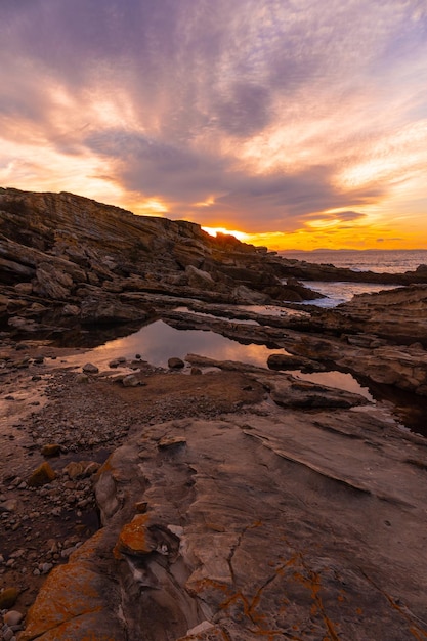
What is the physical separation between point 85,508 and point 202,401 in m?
8.22

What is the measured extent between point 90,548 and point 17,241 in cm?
6438

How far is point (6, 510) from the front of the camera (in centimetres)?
902

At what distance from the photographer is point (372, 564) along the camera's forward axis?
18.4 ft

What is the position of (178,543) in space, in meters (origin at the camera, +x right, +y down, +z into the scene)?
(-0.63, 4.06, 5.83)

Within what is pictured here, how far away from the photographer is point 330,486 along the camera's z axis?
8117 mm

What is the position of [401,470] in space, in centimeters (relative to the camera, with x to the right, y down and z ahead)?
(582, 463, 988)

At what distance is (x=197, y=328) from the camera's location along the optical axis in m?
35.2

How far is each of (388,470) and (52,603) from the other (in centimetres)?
920

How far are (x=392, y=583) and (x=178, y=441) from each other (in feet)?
21.3

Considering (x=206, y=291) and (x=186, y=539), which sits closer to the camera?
(x=186, y=539)

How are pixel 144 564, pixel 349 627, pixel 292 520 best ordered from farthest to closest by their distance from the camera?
1. pixel 292 520
2. pixel 144 564
3. pixel 349 627

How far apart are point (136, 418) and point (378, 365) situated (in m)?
16.4

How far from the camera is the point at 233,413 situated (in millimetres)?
15906

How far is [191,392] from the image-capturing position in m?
18.0

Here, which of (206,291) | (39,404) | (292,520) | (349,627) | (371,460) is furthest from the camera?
(206,291)

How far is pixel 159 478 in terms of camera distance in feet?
28.1

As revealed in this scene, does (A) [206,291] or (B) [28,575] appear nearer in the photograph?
(B) [28,575]

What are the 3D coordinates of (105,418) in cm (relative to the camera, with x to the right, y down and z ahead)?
(-487, 443, 1448)

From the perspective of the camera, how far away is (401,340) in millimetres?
27016

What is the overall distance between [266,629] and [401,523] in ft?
15.4

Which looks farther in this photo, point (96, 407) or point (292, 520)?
point (96, 407)

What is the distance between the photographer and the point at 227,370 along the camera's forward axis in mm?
22812
